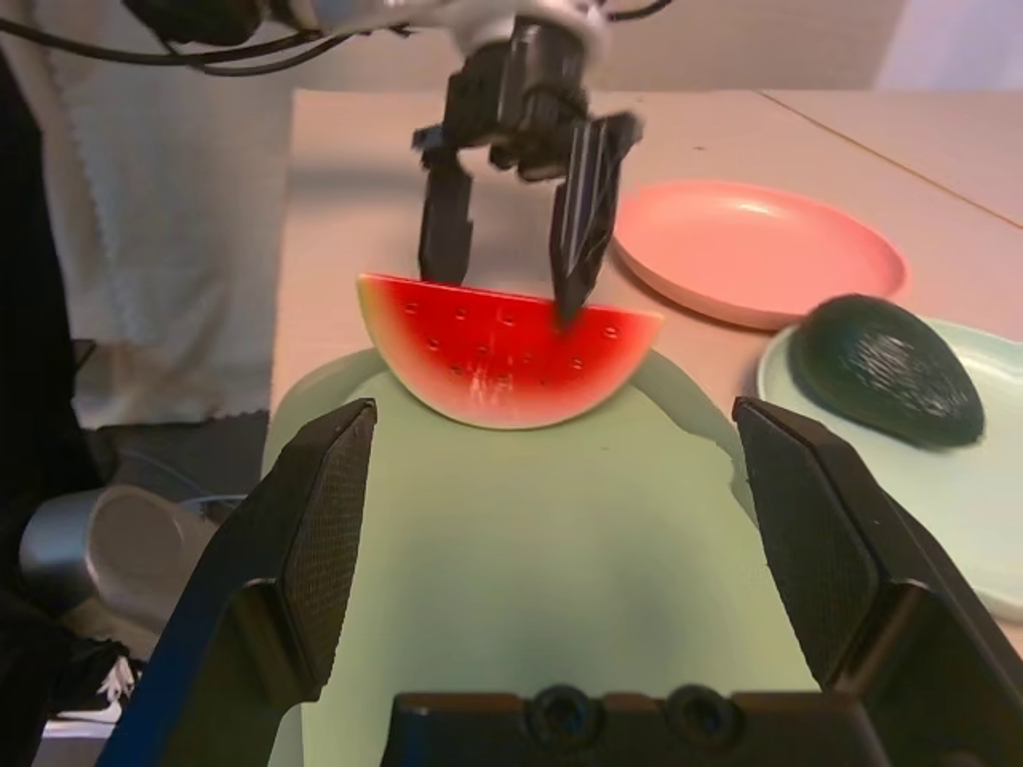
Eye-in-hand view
- Planning a pinch grasp on the small dark green toy avocado located at 868,360: how wide is it?
- Roughly 2.1 in
- how long the watermelon located at 485,358 is?
- Roughly 4.4 in
- How far is the watermelon located at 485,358 from where the picture was taken?
- Roughly 10.7 in
